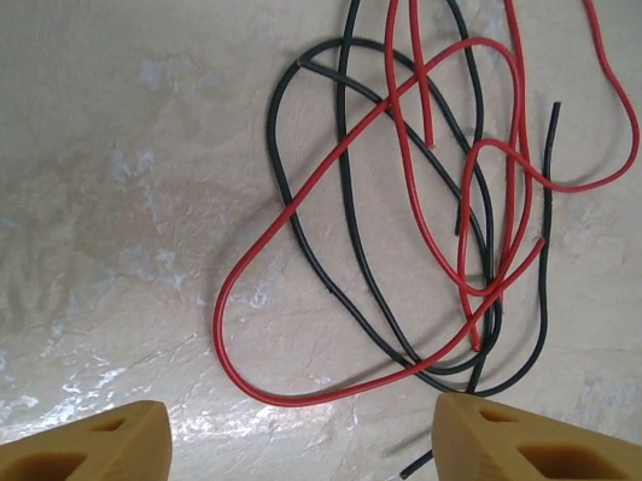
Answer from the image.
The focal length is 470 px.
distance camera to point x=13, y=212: 5.2 in
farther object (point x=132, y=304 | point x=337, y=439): point x=337, y=439
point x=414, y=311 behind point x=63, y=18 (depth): 3.0 in
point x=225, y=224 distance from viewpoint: 6.5 in
